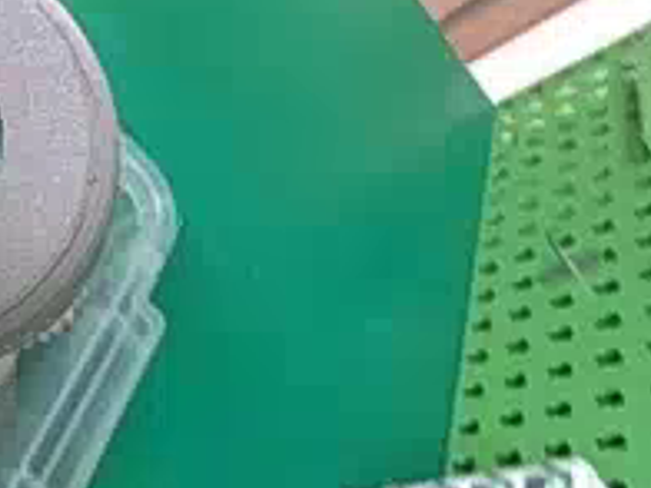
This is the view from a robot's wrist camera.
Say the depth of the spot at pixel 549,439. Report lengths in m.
0.711 metres
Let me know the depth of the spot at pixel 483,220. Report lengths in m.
1.056 metres
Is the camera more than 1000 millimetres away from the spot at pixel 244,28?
no
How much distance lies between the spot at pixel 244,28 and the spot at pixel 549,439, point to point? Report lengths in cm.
52.7 centimetres
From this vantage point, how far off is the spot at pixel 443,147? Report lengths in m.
1.059 metres
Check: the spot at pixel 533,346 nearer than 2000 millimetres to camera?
yes
